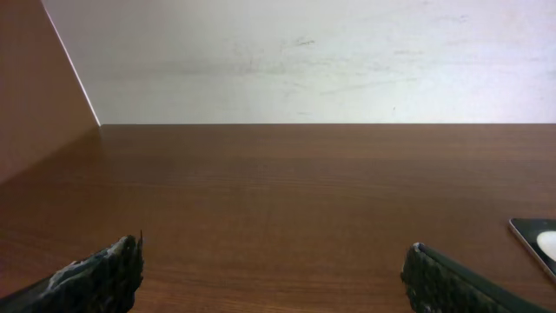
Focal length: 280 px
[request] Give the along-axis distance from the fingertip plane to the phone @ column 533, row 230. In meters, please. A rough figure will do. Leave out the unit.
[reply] 0.18
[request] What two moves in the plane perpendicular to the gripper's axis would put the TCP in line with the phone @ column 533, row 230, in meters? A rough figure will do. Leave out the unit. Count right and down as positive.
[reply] 0.29, 0.14
